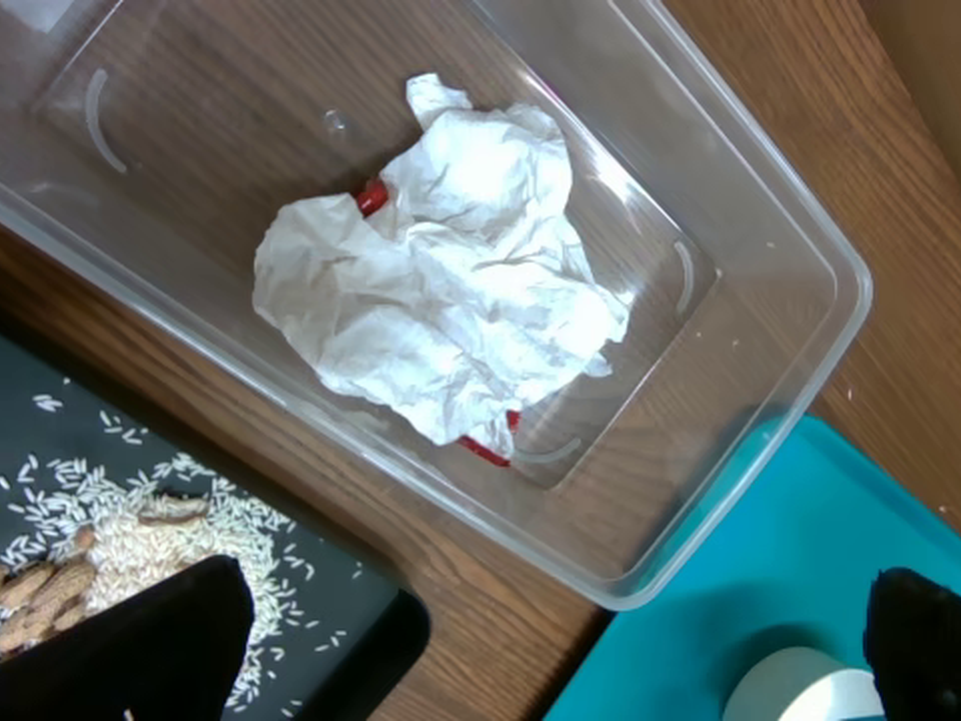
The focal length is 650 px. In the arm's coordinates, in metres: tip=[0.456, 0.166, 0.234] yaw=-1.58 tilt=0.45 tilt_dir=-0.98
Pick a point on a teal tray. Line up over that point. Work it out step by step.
Teal tray: at (827, 523)
Where the gripper would land: (397, 363)
Error right in the picture ≈ 0.286 m
Error up in the picture ≈ -0.142 m
Picture right, in the arm's axes = (cos(yaw), sin(yaw)) = (cos(-1.58), sin(-1.58)) = (-0.009, -1.000)
Picture up, in the arm's axes = (-sin(yaw), cos(yaw)) = (1.000, -0.009)
Move = error right × picture right + error up × picture up = 0.286 × (-0.009, -1.000) + (-0.142) × (1.000, -0.009) = (-0.145, -0.285) m
Target = tip + move = (0.456, 0.166) + (-0.145, -0.285) = (0.311, -0.119) m
Length of the move = √((-0.145)² + (-0.285)²) = 0.320 m
Lined up to begin with (within 0.02 m)? 0.320 ≥ 0.02, so no
